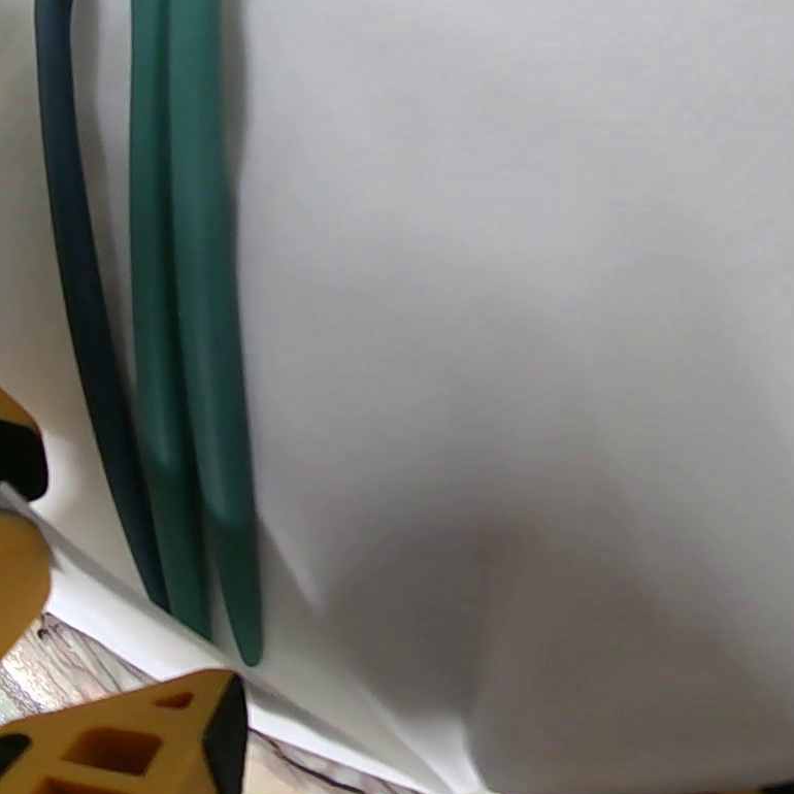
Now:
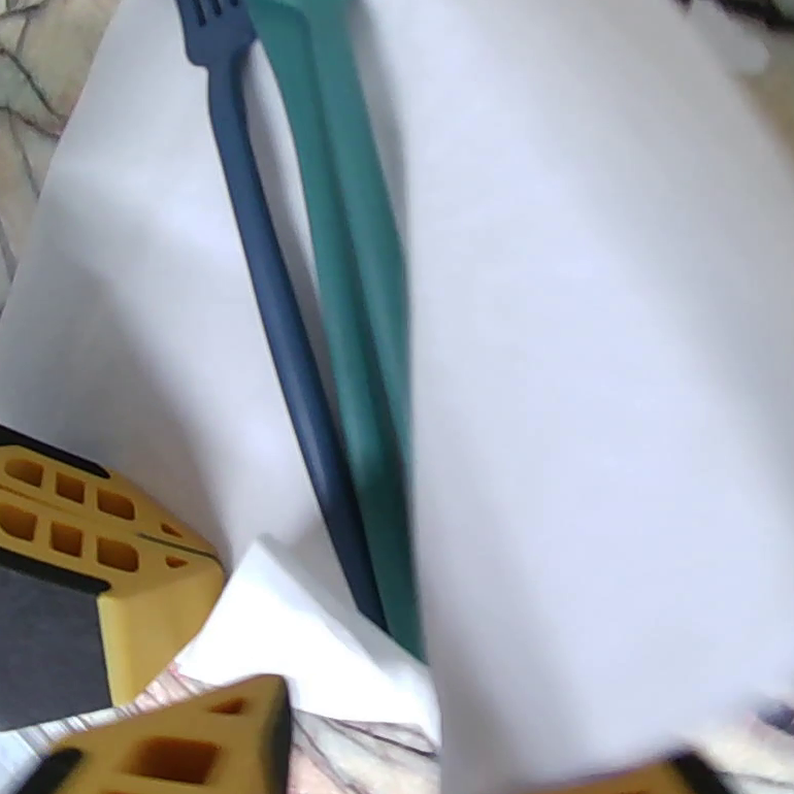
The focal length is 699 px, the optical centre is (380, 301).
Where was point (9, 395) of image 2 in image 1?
out of view
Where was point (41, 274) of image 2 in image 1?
out of view
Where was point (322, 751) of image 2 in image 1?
hidden
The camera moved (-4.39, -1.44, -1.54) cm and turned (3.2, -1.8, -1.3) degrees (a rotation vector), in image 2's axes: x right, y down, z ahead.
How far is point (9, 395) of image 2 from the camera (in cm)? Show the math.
In image 1: out of view, so can't triangulate
Depth ≈ 19.6 cm
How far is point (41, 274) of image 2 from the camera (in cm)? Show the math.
In image 1: out of view, so can't triangulate
Depth ≈ 18.0 cm
